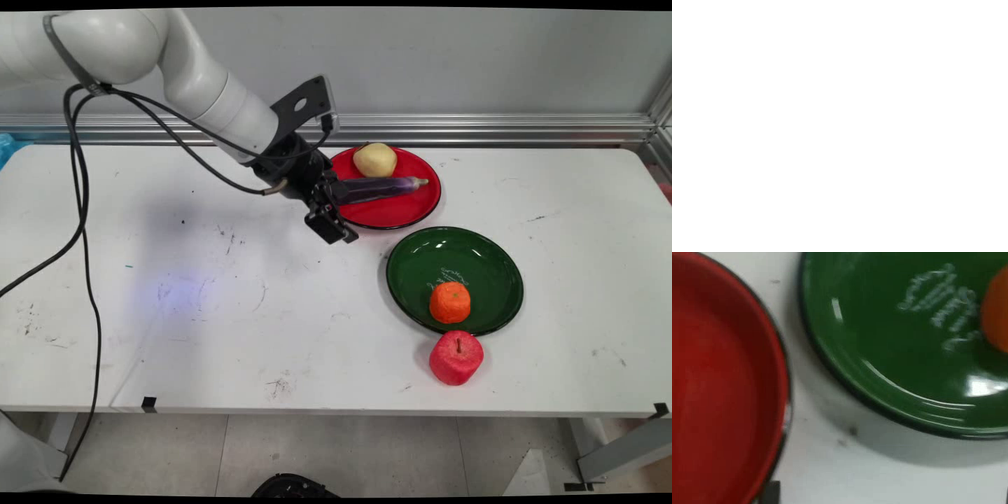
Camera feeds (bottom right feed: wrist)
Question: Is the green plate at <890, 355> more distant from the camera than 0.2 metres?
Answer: yes

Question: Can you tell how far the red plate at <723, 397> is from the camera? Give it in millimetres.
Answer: approximately 343 millimetres

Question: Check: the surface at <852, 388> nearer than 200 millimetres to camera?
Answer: no

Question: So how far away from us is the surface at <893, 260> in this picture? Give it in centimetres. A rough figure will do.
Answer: approximately 39 centimetres

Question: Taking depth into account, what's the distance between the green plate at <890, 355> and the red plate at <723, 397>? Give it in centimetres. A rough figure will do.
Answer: approximately 12 centimetres

